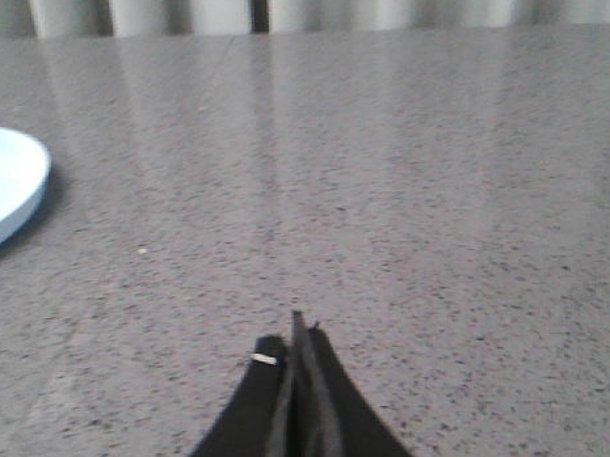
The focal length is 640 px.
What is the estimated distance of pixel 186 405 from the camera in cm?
26.4

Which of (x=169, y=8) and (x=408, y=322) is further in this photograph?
(x=169, y=8)

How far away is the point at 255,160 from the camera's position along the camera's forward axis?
44.4 centimetres

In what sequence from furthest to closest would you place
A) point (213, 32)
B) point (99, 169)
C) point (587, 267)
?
1. point (213, 32)
2. point (99, 169)
3. point (587, 267)

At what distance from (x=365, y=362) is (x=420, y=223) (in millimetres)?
116

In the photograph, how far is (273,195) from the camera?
0.40 m

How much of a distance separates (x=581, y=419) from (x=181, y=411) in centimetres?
15.4

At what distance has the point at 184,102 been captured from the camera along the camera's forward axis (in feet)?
1.77

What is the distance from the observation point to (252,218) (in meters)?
0.38

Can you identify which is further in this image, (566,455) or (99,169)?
(99,169)

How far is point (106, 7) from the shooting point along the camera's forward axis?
2.356 feet

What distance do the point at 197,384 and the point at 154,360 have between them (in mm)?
25

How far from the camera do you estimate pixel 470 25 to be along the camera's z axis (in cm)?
68.3

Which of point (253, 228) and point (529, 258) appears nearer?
point (529, 258)

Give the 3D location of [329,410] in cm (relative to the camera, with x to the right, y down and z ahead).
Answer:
(0.3, 2.4, 8.6)

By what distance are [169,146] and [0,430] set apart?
0.26 meters

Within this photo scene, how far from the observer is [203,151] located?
45.9 centimetres

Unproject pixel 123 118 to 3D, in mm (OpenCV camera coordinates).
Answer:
(-146, -89, 514)

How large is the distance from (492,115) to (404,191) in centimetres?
13.7

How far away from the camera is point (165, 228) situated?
1.229 feet

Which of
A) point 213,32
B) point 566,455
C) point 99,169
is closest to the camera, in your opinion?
point 566,455

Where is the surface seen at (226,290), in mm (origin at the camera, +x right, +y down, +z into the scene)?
(-40, 31, 325)

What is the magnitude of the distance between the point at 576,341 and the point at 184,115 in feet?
1.12
